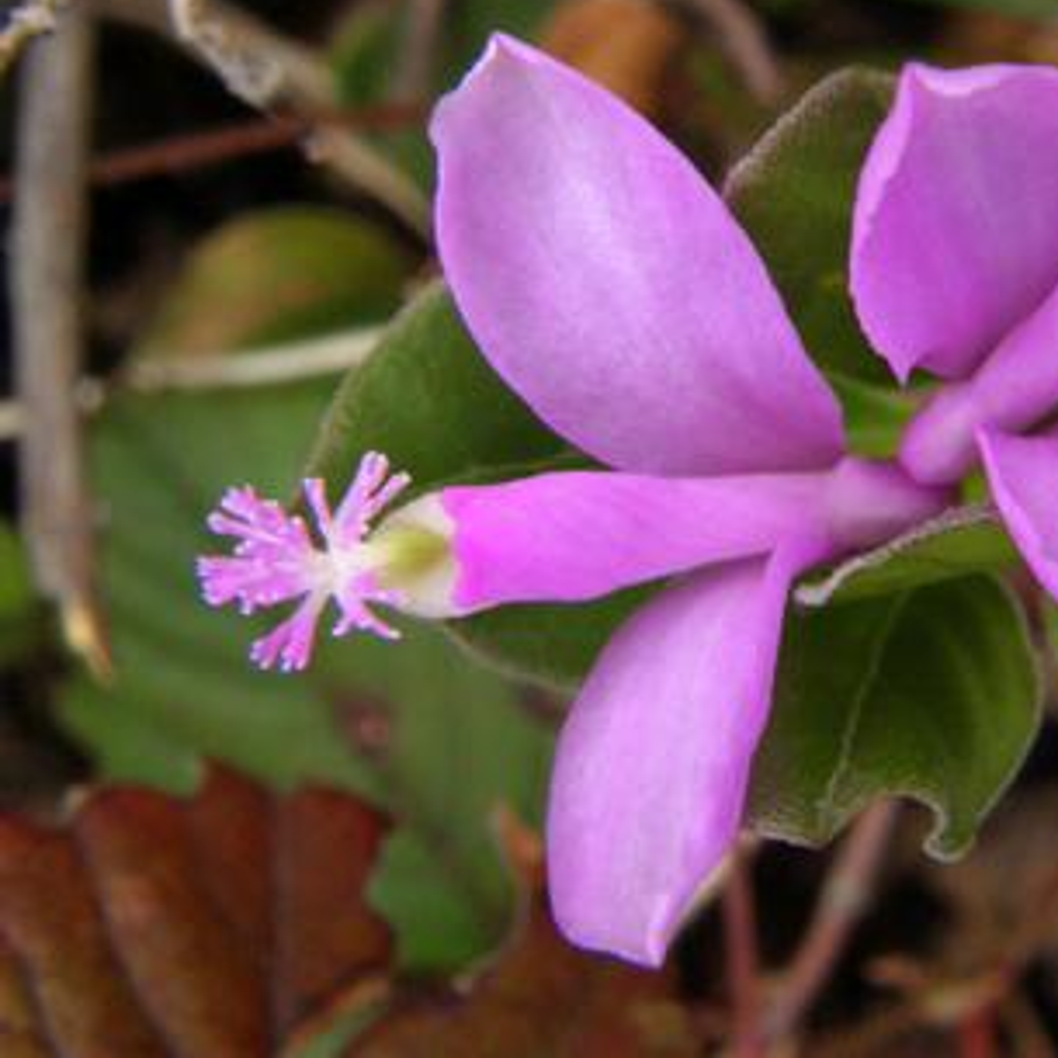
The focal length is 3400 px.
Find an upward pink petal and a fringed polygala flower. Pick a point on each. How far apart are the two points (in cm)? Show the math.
Upward pink petal: pixel (615, 279), depth ≈ 10.5 cm
Fringed polygala flower: pixel (664, 504), depth ≈ 10.6 cm
Offset across the image ≈ 0.7 cm
Depth offset = 10.6 − 10.5 = 0.1 cm
Distance = √(offset across the image² + depth offset²) = √(0.7² + 0.1²) = 0.7 cm
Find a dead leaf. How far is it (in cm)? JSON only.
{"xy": [619, 43], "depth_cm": 15.1}
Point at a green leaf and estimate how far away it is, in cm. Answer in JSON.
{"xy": [310, 716], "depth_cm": 14.8}
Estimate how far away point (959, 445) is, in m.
0.111
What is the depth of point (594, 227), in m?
0.104
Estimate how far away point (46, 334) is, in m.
0.145
